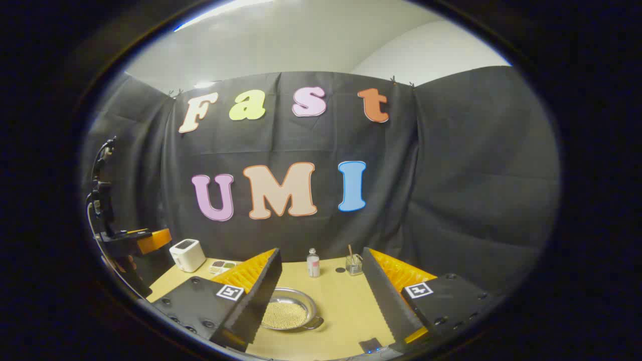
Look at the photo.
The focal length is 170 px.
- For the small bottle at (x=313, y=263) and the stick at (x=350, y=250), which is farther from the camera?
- the stick
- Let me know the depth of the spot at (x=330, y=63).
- 130.7 centimetres
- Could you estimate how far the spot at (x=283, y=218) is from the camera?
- 82.8 centimetres
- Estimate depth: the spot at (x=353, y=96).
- 88.1 centimetres
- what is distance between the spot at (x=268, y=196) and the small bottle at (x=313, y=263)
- 44.8 centimetres
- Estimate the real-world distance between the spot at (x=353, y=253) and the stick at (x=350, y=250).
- 15.1 centimetres
